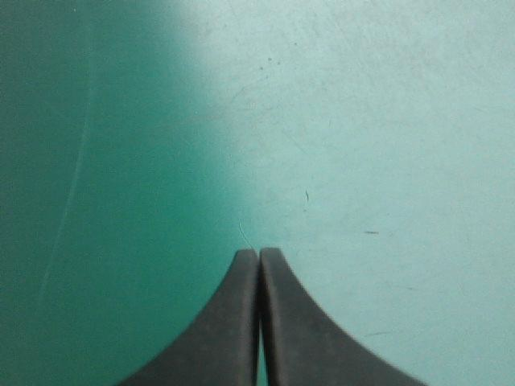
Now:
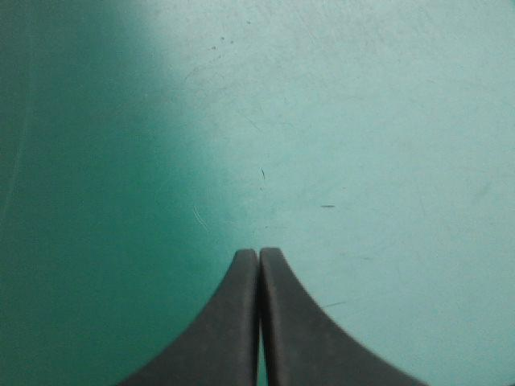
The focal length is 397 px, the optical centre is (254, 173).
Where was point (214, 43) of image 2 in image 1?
[261, 64]
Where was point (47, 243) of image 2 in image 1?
[101, 251]
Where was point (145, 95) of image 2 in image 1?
[194, 112]
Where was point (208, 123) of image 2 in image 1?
[255, 143]
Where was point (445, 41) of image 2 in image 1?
[495, 69]
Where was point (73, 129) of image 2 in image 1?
[127, 143]
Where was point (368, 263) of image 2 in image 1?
[411, 292]
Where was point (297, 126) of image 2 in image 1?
[341, 150]
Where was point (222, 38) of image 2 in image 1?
[269, 58]
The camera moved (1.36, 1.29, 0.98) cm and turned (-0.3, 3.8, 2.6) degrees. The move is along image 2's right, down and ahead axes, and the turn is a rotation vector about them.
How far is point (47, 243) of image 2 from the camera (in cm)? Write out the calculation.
In image 1: (101, 251)
Lens distortion: small
With the camera's turn undone = (101, 251) rotated by (0.3, -3.8, -2.6) degrees = (74, 259)
Parallax in x = 74 - 47 = 27 px
Pixels from centre = 74 - 254 = -180 px
Depth = (focal length × move right - pixels from centre × move ahead) / parallax = (397 × 1.36 - (-180) × 0.98) / 27 = (539.92 - (-176.4)) / 27 = 716.32 / 27 = 26.5 cm
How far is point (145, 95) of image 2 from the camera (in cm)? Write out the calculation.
In image 1: (194, 112)
Lens distortion: small
With the camera's turn undone = (194, 112) rotated by (0.3, -3.8, -2.6) degrees = (164, 113)
Parallax in x = 164 - 145 = 19 px
Pixels from centre = 164 - 254 = -90 px
Depth = (focal length × move right - pixels from centre × move ahead) / parallax = (397 × 1.36 - (-90) × 0.98) / 19 = (539.92 - (-88.2)) / 19 = 628.12 / 19 = 33.1 cm
